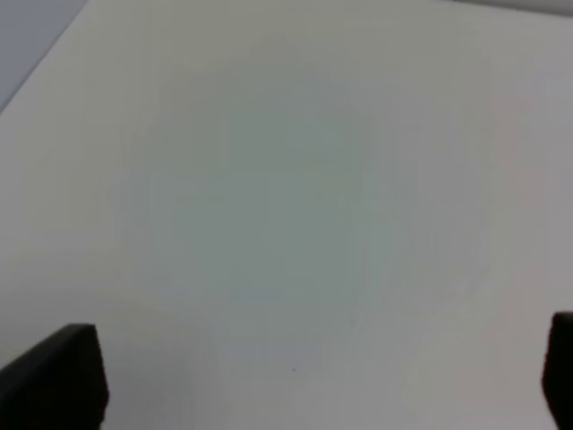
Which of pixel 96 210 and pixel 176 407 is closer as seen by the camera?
pixel 176 407

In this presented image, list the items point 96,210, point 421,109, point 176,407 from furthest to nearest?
point 421,109
point 96,210
point 176,407

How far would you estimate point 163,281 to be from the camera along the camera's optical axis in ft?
1.290

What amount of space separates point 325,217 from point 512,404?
184 millimetres

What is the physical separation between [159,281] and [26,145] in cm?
19.1

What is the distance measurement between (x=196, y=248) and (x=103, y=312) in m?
0.079

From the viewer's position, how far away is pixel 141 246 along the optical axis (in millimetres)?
412

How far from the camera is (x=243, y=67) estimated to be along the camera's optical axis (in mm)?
555

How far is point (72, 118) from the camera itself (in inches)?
19.65

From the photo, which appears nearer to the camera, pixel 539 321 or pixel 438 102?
pixel 539 321

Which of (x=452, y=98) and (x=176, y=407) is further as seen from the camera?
(x=452, y=98)

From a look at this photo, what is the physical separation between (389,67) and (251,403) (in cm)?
36.8

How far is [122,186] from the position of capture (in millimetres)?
449

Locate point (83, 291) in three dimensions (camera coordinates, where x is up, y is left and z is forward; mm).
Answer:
(-57, 142, 387)

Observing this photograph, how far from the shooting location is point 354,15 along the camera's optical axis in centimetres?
62.0

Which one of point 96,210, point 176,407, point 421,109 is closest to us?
point 176,407

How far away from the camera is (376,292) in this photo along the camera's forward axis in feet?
1.288

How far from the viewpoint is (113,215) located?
1.410 ft

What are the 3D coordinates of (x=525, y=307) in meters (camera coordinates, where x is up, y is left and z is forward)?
(-0.068, -0.169, 0.388)

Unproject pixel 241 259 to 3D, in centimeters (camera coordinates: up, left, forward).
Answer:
(-3.6, 3.3, 40.7)

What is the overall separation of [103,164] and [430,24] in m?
0.387

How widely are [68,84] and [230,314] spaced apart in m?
0.300

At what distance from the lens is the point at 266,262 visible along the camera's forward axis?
40.6 cm
